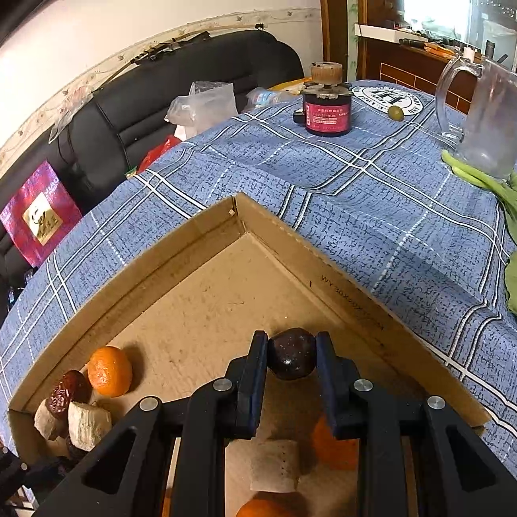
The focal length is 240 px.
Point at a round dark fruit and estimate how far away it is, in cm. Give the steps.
Location: (292, 353)
Opposite edges: (292, 327), (292, 380)
Apparent size = 380 − 327 = 53 px
Actual size ≈ 2.7 cm
Distance = focal length × actual size / apparent size = 240 × 2.7 / 53 = 12.2 cm
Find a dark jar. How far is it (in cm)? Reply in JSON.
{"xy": [327, 107], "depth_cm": 21.9}
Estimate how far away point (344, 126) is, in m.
0.24
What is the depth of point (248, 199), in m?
0.15
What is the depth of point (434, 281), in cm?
14.1
